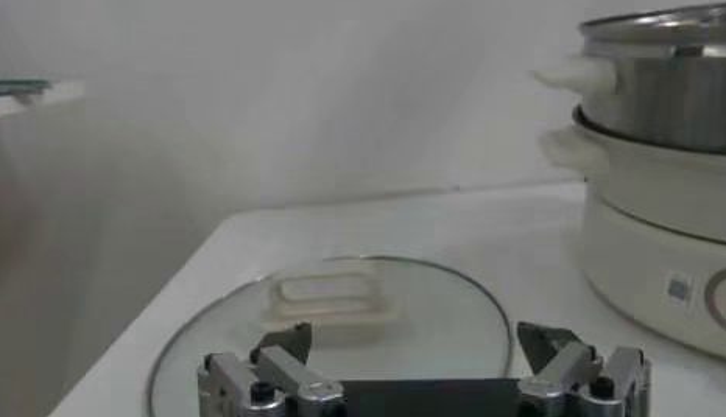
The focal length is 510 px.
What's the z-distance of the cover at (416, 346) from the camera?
About 0.392 m
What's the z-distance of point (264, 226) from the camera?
About 0.685 m
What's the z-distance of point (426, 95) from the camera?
About 0.672 m
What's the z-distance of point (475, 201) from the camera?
About 0.665 m
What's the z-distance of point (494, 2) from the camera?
About 0.623 m
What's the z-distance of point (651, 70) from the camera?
About 0.304 m
